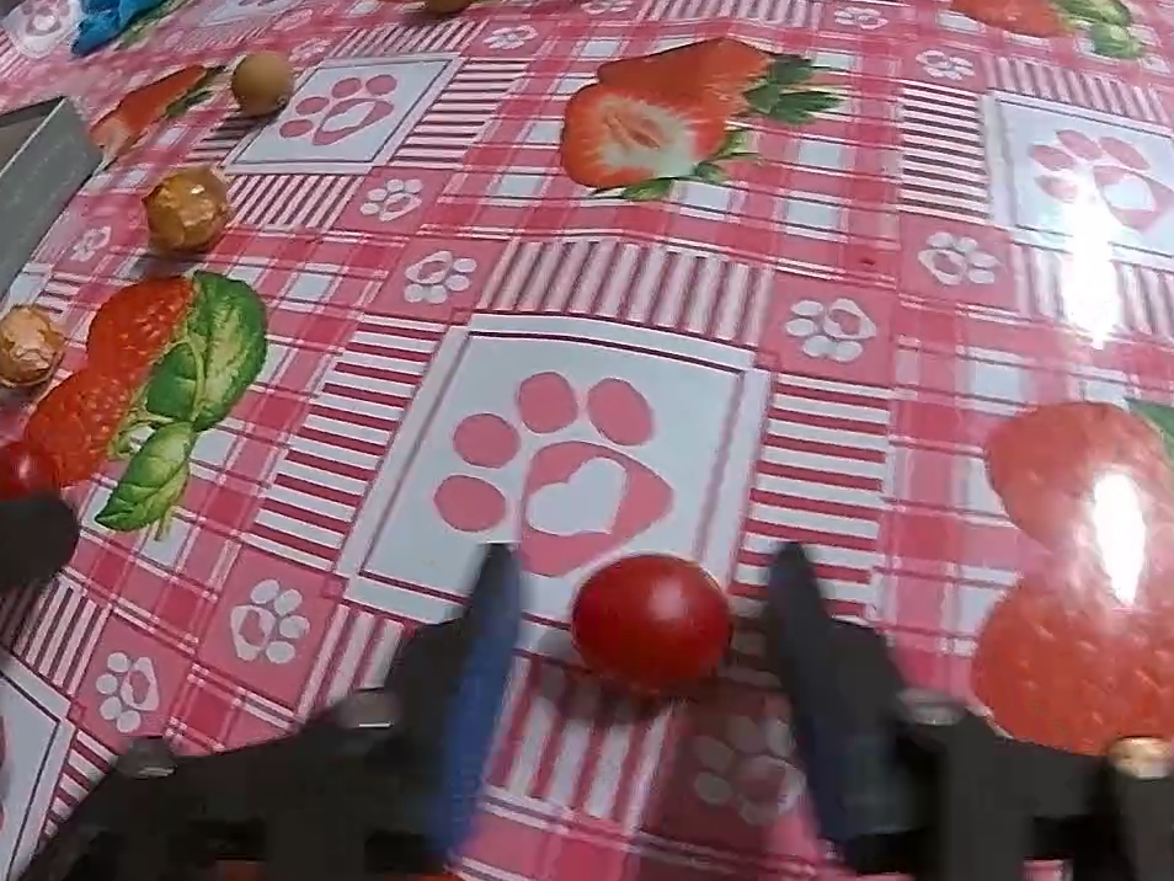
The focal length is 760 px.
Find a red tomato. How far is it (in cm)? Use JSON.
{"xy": [649, 620], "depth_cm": 10.9}
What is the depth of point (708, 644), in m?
0.11
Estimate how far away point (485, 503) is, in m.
0.15
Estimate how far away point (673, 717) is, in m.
0.12
